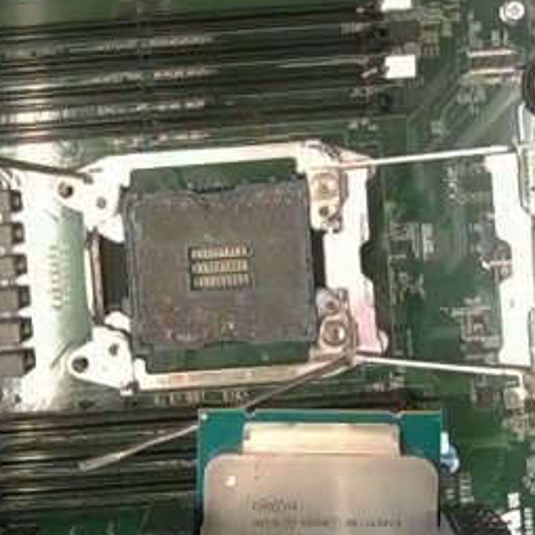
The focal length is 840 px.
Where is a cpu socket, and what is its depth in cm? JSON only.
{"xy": [222, 249], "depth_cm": 26.7}
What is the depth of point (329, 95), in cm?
26.7
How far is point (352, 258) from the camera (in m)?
0.261
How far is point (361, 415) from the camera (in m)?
0.158
